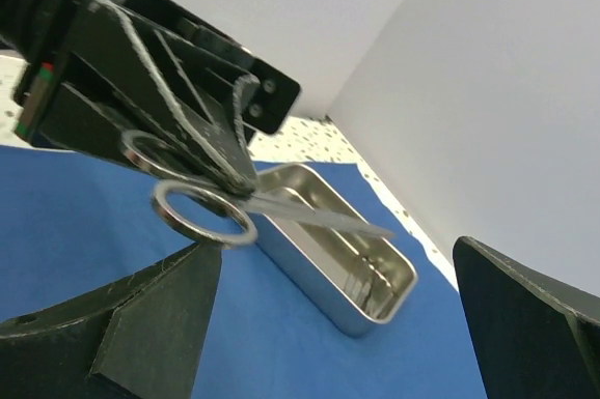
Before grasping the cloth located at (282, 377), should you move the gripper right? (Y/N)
N
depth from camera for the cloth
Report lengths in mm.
366
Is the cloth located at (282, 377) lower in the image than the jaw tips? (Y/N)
Y
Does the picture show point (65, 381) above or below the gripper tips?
below
